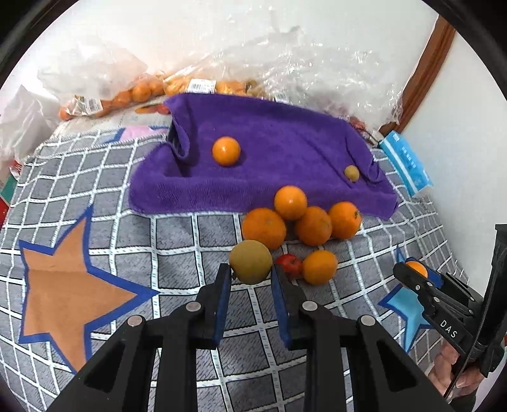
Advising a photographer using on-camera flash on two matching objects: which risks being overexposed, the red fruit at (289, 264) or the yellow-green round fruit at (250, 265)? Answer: The yellow-green round fruit.
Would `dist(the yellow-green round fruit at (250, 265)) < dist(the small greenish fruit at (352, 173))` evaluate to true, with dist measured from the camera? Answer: Yes.
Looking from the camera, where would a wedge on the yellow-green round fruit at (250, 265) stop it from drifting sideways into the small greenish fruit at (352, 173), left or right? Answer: Right.
